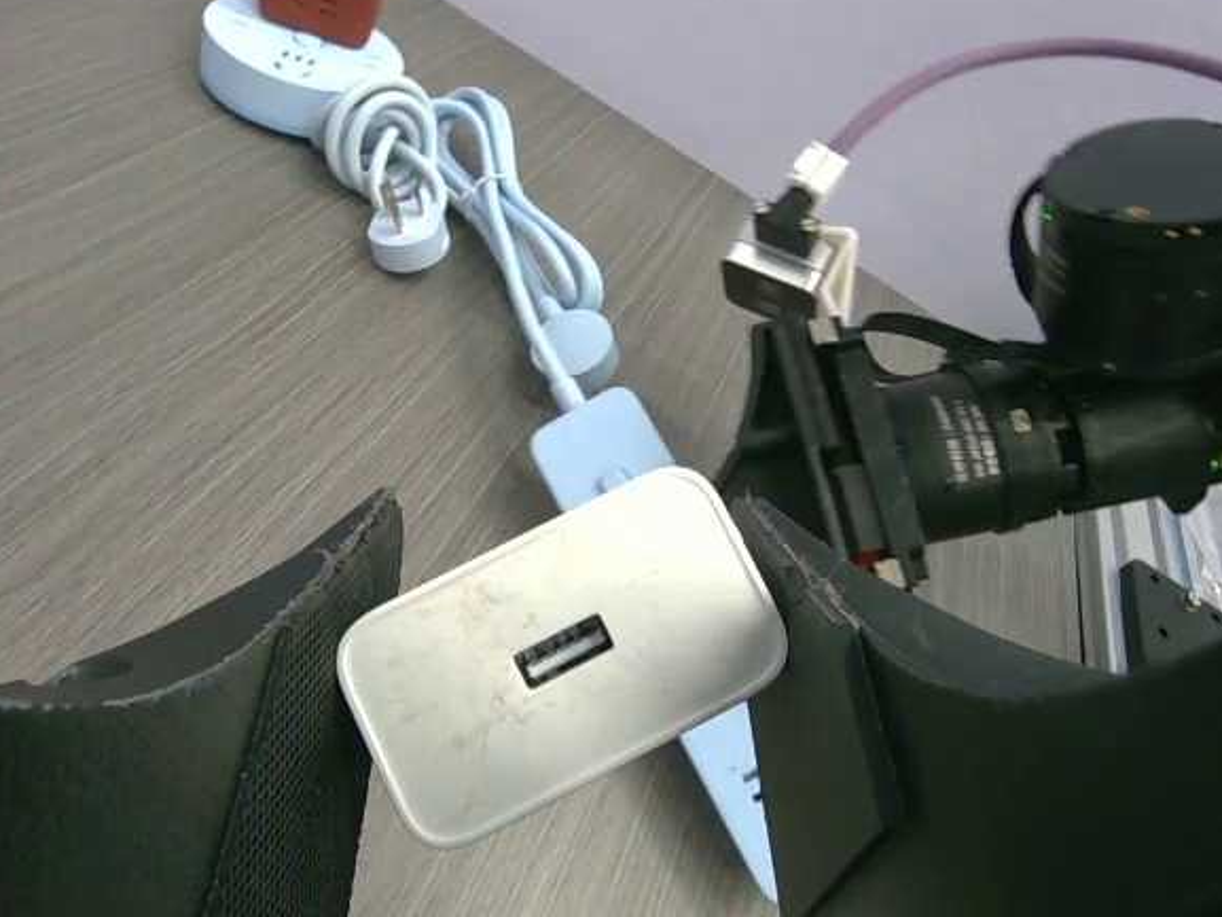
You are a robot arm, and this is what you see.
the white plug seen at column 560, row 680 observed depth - 10 centimeters
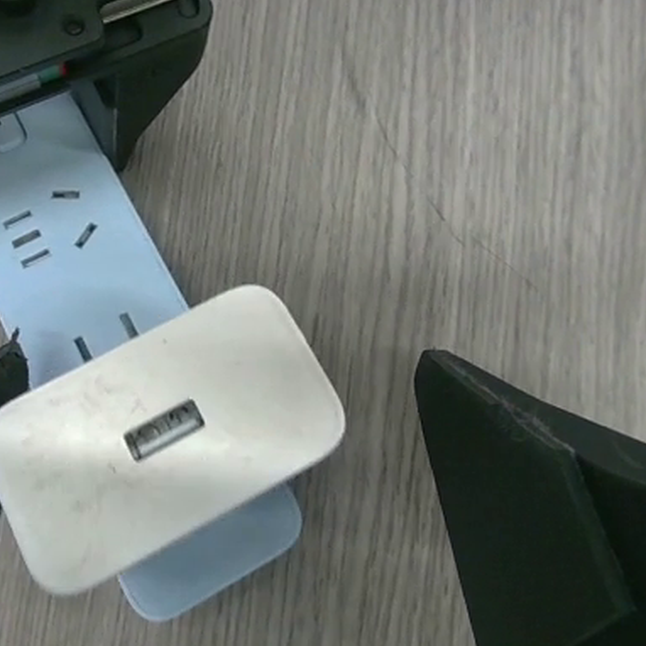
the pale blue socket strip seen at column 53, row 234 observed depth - 17 centimeters
